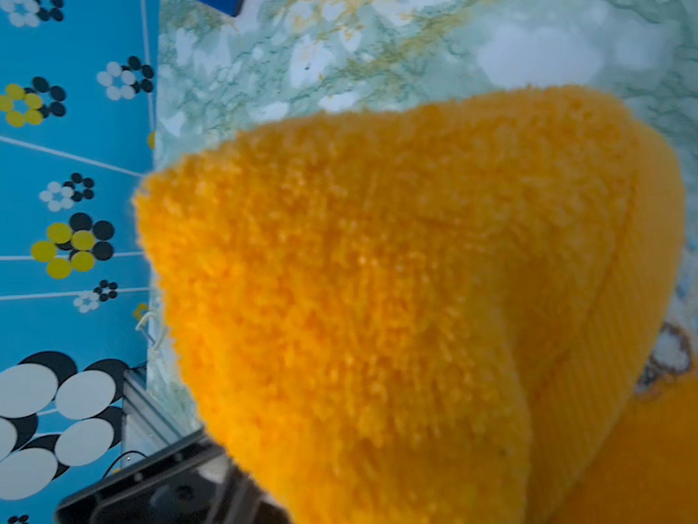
The point at (372,192) has a depth from the camera of 2.4 inches.
The 3D distance between the point at (540,151) and the orange cloth at (445,329) comes to 1.2 inches.
Between the point at (86,509) and the point at (372,192), the distance is 6.4 inches.
The orange cloth at (445,329) lies at roughly 2.2 inches from the camera.
Seen from the camera, the point at (94,233) lies at a depth of 27.7 inches.
